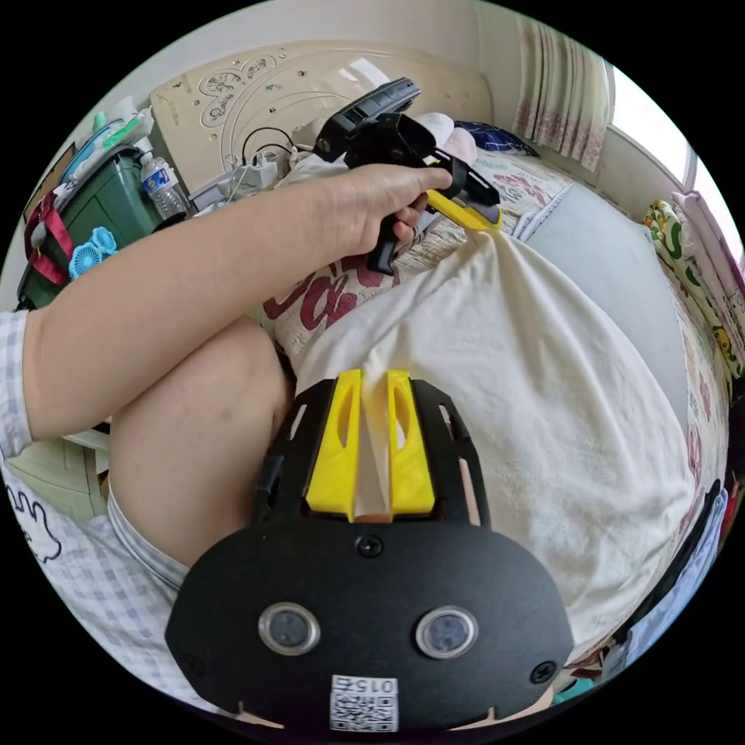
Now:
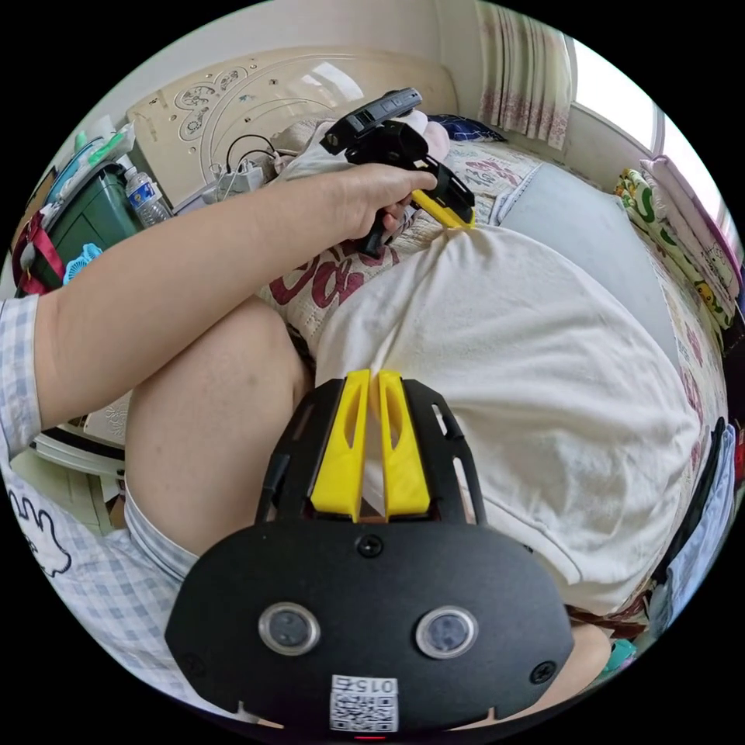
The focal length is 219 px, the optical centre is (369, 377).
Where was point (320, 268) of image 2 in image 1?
[313, 283]
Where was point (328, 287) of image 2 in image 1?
[318, 307]
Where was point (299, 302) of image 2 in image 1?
[287, 319]
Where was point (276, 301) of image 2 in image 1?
[267, 316]
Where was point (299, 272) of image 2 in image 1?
[292, 287]
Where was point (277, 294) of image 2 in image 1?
[268, 310]
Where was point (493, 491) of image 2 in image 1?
hidden
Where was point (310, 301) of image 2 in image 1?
[297, 320]
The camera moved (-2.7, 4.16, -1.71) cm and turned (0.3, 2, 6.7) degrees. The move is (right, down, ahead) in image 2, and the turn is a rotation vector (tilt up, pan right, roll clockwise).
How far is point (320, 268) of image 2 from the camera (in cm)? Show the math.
In image 1: (313, 283)
Lens distortion: too large to triangulate
Estimated depth ≈ 26.4 cm
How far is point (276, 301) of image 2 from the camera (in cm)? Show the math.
In image 1: (267, 316)
Lens distortion: too large to triangulate
Estimated depth ≈ 27.8 cm
